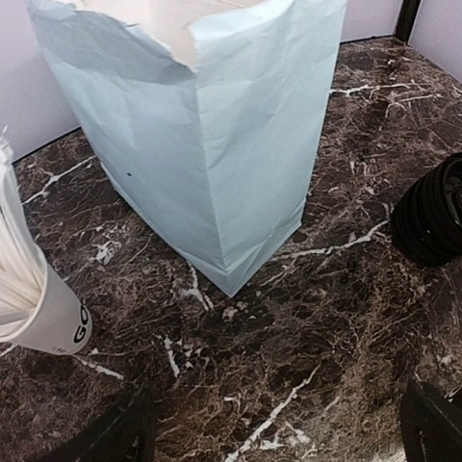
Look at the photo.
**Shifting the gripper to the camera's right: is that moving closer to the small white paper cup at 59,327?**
no

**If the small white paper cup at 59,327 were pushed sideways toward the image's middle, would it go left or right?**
right

